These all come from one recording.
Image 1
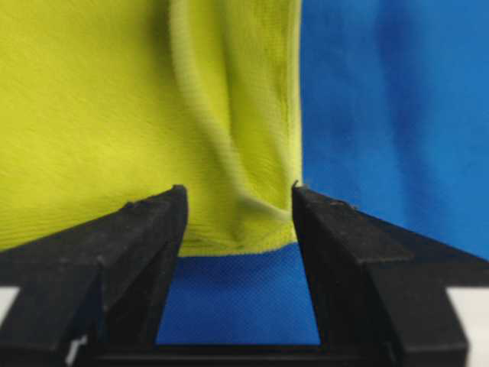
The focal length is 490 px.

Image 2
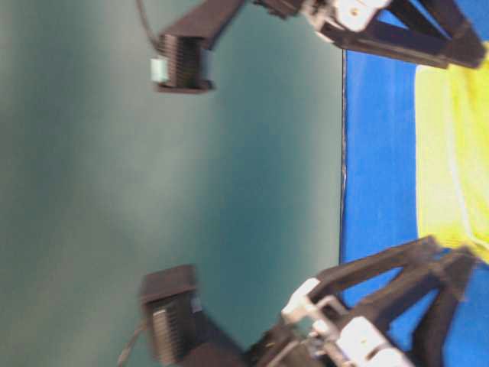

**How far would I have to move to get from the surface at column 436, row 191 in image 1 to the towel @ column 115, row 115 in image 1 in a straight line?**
Roughly 13.2 centimetres

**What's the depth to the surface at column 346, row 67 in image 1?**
Roughly 20.7 centimetres

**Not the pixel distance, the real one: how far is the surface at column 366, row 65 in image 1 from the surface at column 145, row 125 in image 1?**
Roughly 9.7 centimetres

